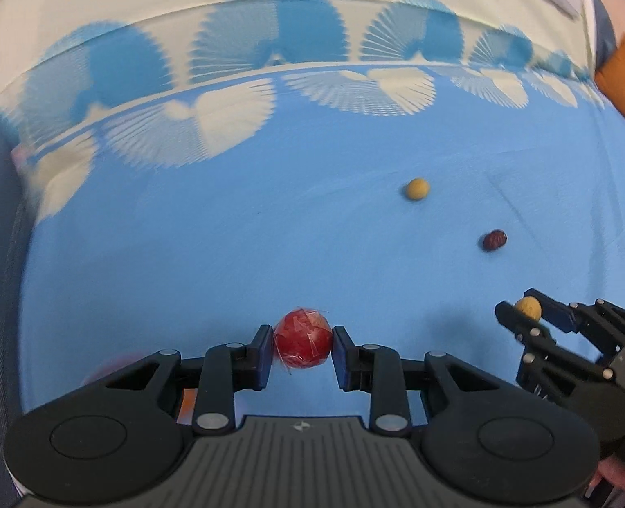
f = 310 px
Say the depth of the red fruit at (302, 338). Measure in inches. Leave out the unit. 5.2
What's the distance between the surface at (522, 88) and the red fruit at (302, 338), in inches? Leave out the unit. 30.0
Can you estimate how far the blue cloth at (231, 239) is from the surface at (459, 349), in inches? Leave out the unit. 9.9
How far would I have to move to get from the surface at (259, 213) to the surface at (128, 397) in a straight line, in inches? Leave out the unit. 10.9
